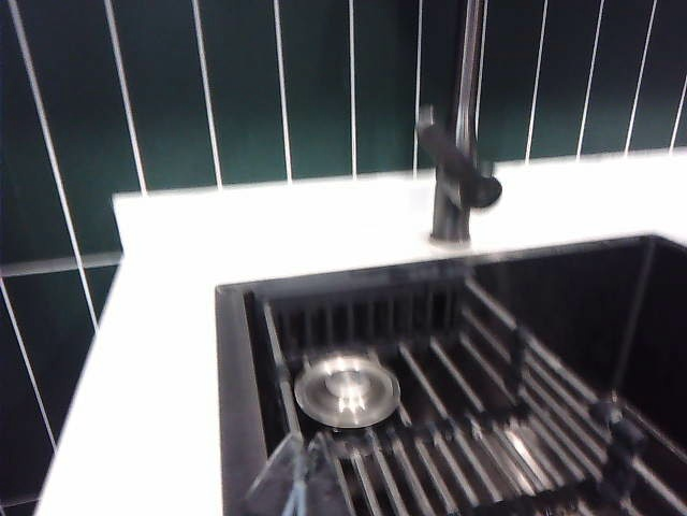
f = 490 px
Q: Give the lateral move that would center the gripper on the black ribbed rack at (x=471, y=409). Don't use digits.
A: right one hundred nine millimetres
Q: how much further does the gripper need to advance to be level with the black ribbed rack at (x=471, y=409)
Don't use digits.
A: two hundred forty millimetres
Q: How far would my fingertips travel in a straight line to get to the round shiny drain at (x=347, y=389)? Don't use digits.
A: three hundred six millimetres
